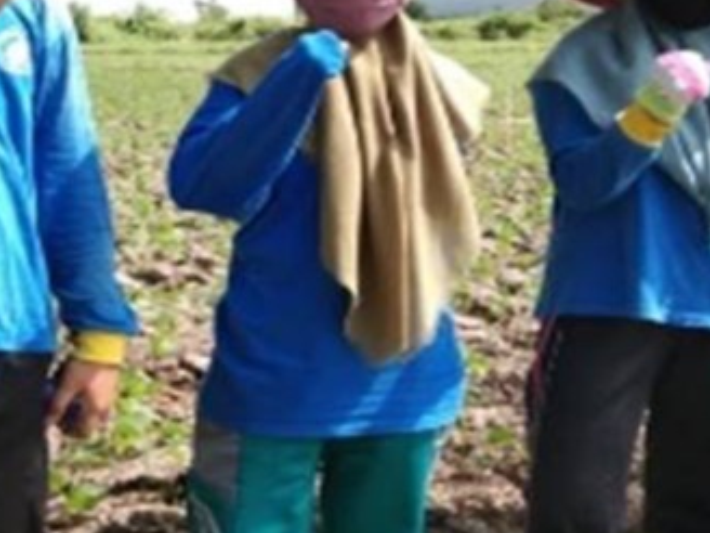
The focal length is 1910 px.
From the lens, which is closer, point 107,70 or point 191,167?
point 191,167

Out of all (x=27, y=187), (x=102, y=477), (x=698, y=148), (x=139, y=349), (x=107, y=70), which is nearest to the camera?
(x=27, y=187)

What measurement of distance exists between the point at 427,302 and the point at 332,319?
0.18 meters

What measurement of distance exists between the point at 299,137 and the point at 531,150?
11574 mm

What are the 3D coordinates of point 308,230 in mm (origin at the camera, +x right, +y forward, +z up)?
(-85, 3490, 65)

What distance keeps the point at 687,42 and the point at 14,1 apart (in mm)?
1487

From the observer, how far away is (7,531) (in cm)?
309

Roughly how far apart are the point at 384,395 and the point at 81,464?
182 cm

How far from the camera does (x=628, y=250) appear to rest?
3746mm

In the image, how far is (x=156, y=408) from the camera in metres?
5.75

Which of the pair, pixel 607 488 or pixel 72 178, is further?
pixel 607 488

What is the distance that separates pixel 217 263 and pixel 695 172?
502cm

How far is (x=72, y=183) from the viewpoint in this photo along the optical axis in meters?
3.20

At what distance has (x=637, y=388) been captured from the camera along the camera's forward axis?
385 centimetres

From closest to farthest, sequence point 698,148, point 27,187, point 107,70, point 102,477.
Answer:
point 27,187
point 698,148
point 102,477
point 107,70

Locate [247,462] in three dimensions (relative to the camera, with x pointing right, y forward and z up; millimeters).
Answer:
(-196, 3502, -359)

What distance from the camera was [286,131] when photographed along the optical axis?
3242mm

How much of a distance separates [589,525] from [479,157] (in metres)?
10.3

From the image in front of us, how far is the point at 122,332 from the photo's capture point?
3250mm

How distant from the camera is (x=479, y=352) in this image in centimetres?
660

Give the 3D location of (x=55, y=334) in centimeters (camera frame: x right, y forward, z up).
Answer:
(-50, 317, -11)

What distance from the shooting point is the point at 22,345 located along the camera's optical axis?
3.03 meters

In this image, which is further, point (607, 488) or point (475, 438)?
point (475, 438)
